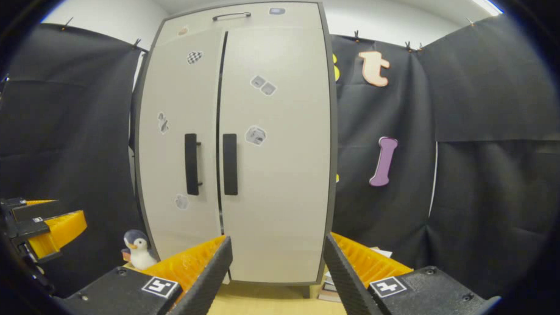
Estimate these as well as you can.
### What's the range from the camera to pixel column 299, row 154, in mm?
About 404 mm from the camera.

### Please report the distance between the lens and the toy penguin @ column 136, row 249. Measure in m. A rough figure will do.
That's 0.48 m.

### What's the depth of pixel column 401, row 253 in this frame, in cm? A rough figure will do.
Close to 94 cm.

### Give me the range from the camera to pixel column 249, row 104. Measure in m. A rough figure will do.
0.39 m or so.

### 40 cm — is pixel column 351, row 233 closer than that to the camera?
No

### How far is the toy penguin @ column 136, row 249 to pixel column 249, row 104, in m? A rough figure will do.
Estimated: 0.68 m.

